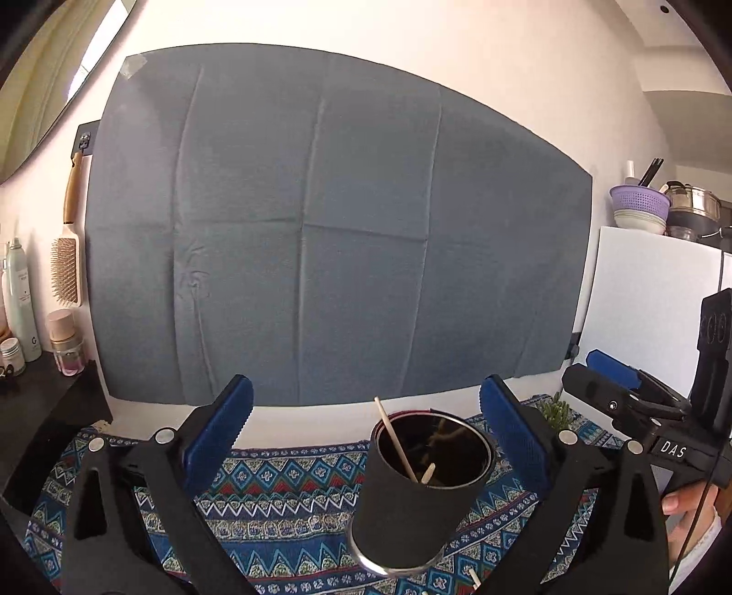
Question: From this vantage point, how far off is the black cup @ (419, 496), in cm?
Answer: 15.7 cm

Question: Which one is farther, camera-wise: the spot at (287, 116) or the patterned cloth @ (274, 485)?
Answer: the spot at (287, 116)

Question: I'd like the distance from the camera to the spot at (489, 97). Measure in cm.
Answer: 43.2 cm

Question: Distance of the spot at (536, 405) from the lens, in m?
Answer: 0.533 m

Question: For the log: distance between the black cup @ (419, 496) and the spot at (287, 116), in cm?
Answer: 47.2 cm

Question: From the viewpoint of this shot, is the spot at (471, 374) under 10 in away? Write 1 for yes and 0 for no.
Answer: 0

